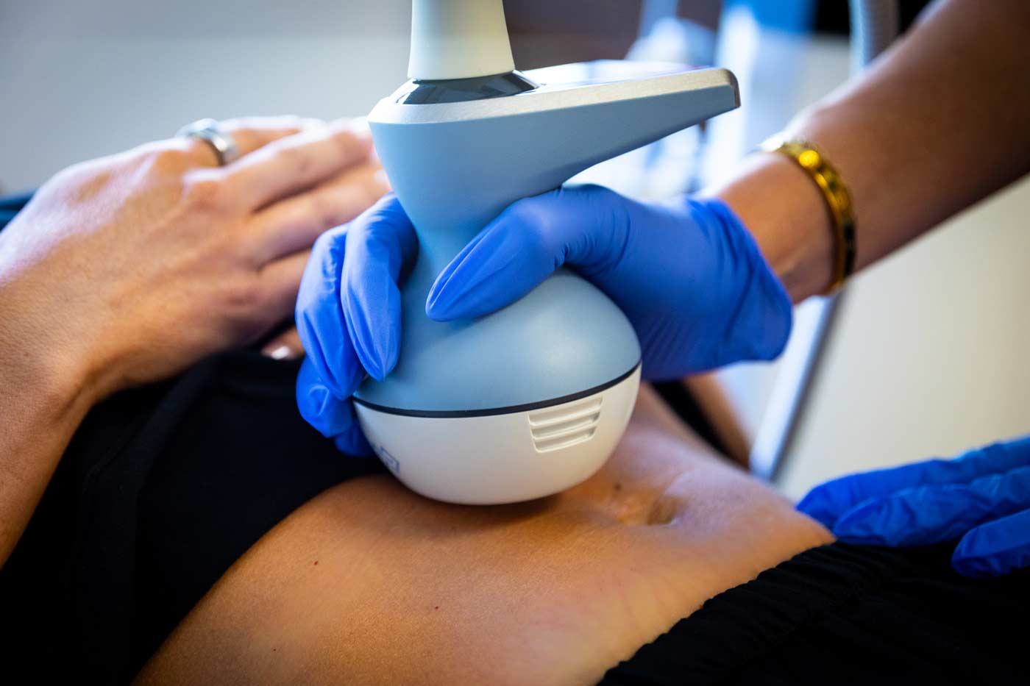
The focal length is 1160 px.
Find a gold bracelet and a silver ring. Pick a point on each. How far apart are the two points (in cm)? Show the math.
Gold bracelet: pixel (831, 200), depth ≈ 48.5 cm
Silver ring: pixel (212, 139), depth ≈ 46.1 cm
Offset across the image ≈ 25.4 cm
Depth offset = 48.5 - 46.1 = 2.4 cm
Distance = √(offset across the image² + depth offset²) = √(25.4² + 2.4²) = 25.5 cm
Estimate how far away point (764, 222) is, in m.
0.472
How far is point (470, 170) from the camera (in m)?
0.339
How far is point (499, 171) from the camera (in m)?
0.341
